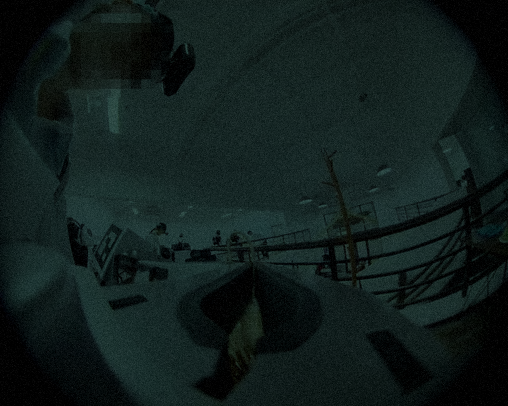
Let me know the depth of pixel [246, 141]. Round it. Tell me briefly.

The depth is 3.0 m.

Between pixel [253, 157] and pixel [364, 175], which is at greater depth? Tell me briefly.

Pixel [364, 175] is the farther one.

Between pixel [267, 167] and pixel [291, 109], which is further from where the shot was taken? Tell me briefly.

I'd go with pixel [267, 167].

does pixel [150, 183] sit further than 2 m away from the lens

Yes.

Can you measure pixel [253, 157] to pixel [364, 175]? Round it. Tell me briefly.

I'd say 5.5 m.

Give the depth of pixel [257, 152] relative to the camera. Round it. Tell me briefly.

The camera is 3.5 m from pixel [257, 152].

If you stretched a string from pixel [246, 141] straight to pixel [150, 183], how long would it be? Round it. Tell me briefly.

It's about 2.8 m.

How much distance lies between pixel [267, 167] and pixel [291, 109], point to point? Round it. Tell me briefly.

Somewhere around 2.2 m.

